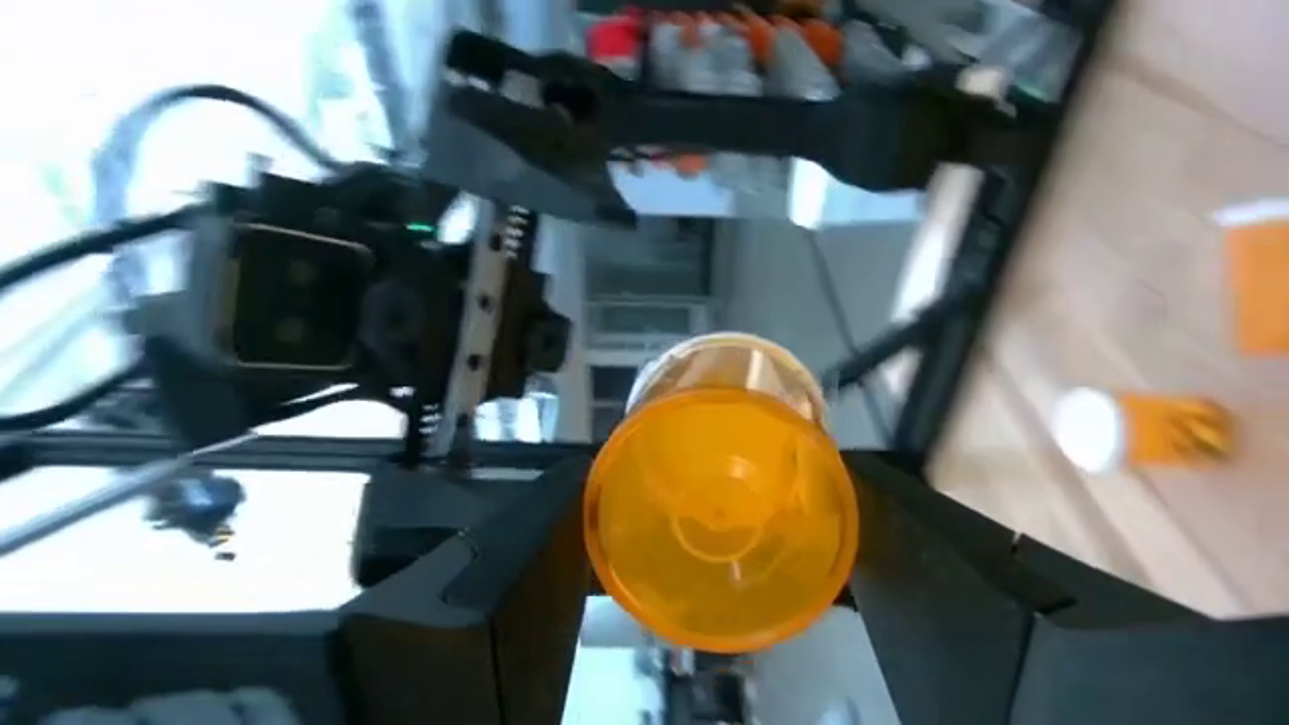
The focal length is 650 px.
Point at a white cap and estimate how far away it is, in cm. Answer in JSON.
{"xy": [1090, 425], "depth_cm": 35.6}
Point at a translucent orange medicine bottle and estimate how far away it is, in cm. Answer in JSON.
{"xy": [718, 506], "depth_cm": 9.2}
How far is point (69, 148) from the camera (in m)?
2.25
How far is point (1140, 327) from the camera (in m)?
0.41
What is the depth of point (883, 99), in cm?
46.9
